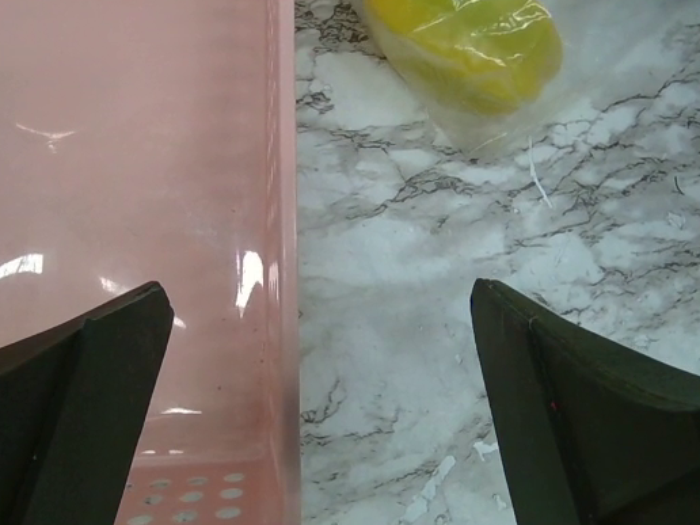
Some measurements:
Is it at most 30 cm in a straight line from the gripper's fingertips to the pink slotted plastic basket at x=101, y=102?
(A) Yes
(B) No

A

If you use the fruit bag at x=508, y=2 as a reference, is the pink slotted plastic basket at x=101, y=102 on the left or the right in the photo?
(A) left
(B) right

A

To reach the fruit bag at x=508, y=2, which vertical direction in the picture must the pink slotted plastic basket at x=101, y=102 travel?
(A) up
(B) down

A

